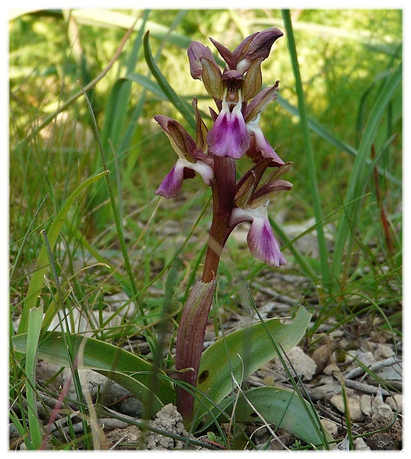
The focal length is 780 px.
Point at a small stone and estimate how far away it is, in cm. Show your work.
Location: (168, 426)
Opposite edges: (160, 448), (174, 406)
Size in pixels = √((174 - 160)² + (448 - 406)²) = 44 px
Actual size ≈ 1.9 cm
Distance = focal length × actual size / size in pixels = 780 × 1.9 / 44 = 33.7 cm
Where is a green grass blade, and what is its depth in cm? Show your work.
Location: (308, 151)
Opposite edges: (286, 10), (328, 290)
Size in pixels = √((328 - 286)² + (290 - 10)²) = 283 px
Actual size ≈ 16.7 cm
Distance = focal length × actual size / size in pixels = 780 × 16.7 / 283 = 46.0 cm
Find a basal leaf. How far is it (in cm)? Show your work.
Location: (107, 366)
Opposite edges: (15, 335), (173, 391)
Size in pixels = √((173 - 15)² + (391 - 335)²) = 168 px
Actual size ≈ 7.1 cm
Distance = focal length × actual size / size in pixels = 780 × 7.1 / 168 = 33.0 cm
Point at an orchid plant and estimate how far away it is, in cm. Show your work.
Location: (221, 176)
Opposite edges: (191, 417), (248, 36)
Size in pixels = √((248 - 191)² + (417 - 36)²) = 385 px
Actual size ≈ 15.8 cm
Distance = focal length × actual size / size in pixels = 780 × 15.8 / 385 = 32.0 cm
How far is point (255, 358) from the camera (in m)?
0.346
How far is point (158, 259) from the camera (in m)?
0.537
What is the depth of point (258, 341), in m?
0.349
